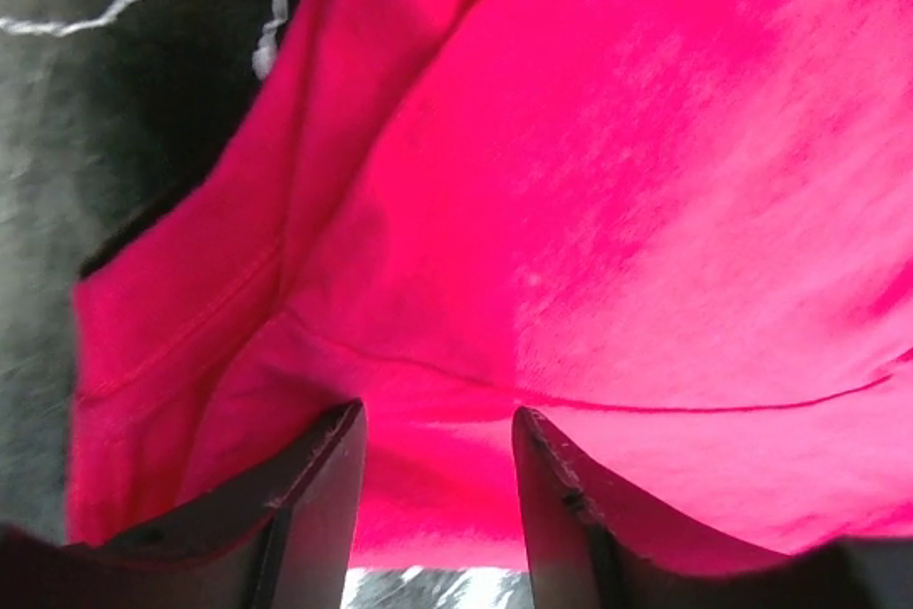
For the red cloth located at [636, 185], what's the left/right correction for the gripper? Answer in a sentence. Laterally, the red cloth lies away from the gripper tips by 4.1 cm to the right.
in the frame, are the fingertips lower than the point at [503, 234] Yes.
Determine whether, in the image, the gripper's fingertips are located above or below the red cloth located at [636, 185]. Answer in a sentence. The gripper's fingertips appear below the red cloth located at [636, 185] in the image.
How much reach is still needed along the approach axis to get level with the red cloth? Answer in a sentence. Measured along the approach axis, the fingertips are short of the red cloth by 2.8 cm.
